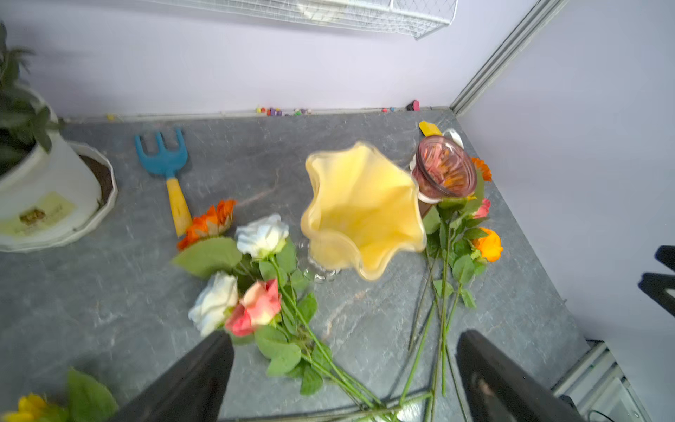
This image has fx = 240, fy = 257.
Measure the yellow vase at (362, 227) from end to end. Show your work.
Physical size ≈ 13.8 cm
Edge pixels: (350, 148), (371, 280)
Size in the image = √((371 − 350)² + (280 − 148)²) = 134 px
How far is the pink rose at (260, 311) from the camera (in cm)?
34.0
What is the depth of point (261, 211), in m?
0.447
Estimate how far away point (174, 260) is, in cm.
32.0
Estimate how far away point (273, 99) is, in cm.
55.3
